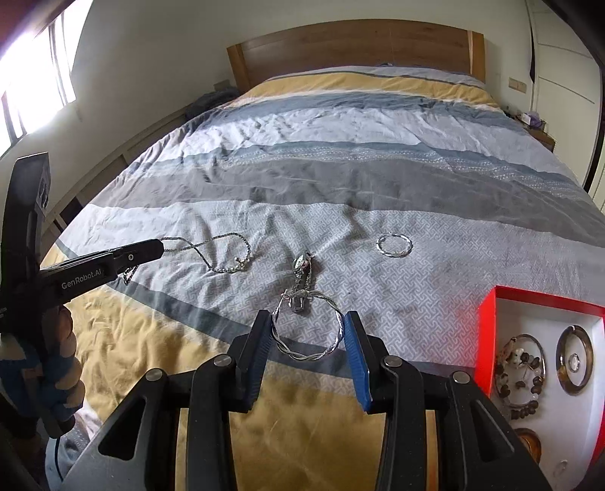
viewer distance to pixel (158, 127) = 1312 mm
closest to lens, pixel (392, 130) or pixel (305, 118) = Pixel (392, 130)
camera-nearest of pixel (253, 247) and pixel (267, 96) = Pixel (253, 247)
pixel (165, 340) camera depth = 204 mm
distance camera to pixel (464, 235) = 229 mm
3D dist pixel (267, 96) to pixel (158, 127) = 967 mm
